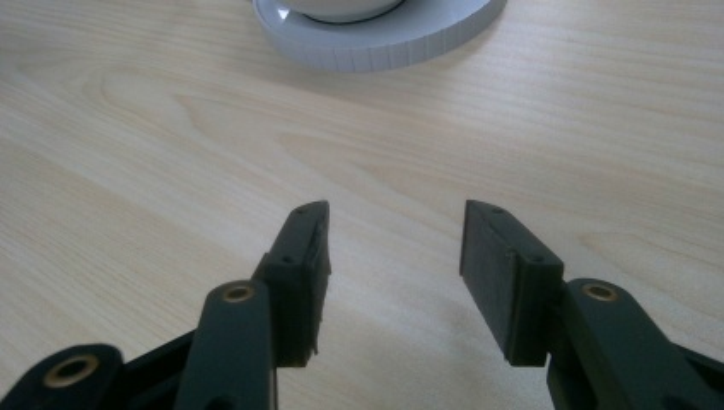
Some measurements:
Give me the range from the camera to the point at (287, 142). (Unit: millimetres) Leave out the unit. 190
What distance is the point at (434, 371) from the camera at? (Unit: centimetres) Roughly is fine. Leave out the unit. 12
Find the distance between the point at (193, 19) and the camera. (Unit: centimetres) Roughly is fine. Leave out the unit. 27
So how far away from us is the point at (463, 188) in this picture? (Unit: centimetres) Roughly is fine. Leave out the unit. 16
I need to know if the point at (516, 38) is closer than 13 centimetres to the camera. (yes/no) no
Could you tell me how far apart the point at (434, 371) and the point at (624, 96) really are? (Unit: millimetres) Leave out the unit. 149
